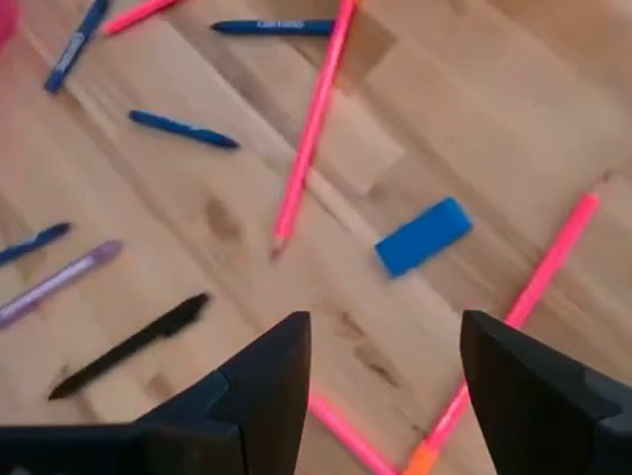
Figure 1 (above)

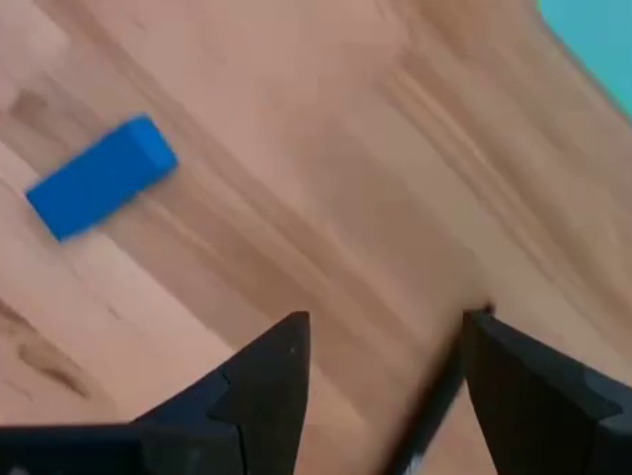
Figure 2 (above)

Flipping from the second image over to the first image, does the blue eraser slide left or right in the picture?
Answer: Right
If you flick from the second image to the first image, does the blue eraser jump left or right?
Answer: Right
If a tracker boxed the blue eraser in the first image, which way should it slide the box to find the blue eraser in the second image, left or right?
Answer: Left
